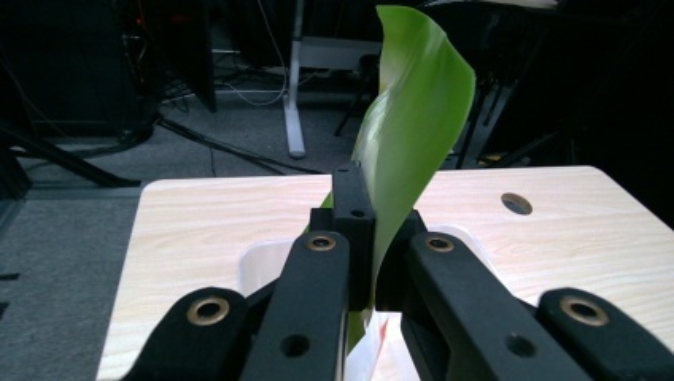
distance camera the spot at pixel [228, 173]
137cm.

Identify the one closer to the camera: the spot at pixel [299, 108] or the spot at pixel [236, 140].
The spot at pixel [236, 140] is nearer.

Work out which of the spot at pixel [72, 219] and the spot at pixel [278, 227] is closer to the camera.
That's the spot at pixel [278, 227].

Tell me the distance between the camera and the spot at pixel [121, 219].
Approximately 114cm.

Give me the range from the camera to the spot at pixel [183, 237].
Approximately 41cm.

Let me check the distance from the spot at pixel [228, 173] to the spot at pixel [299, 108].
Roughly 59cm.

